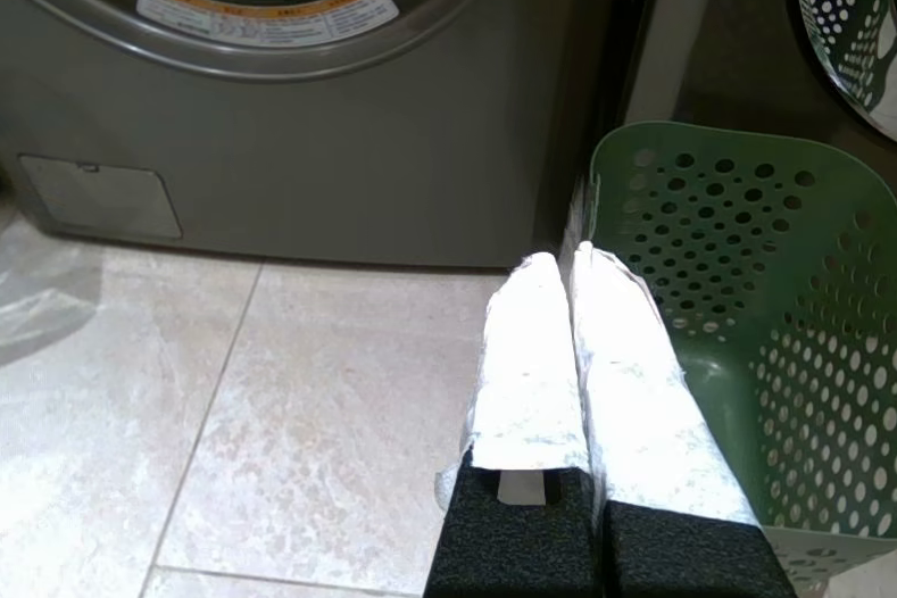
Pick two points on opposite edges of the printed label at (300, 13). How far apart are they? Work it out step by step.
True size ~ 24.7 cm
Opposite edges: (139, 12), (398, 14)
Size in the image = sqrt((398 - 139)**2 + (14 - 12)**2) = 259 px
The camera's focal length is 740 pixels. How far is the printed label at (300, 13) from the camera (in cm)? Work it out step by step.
Distance = focal length * true size / size in the image = 740 * 24.7 / 259 = 70.6 cm
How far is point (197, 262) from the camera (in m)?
0.935
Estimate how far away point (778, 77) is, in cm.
66.4
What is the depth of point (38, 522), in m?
0.720
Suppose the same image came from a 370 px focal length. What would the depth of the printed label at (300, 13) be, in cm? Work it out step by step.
Distance = focal length * true size / size in the image = 370 * 24.7 / 259 = 35.3 cm
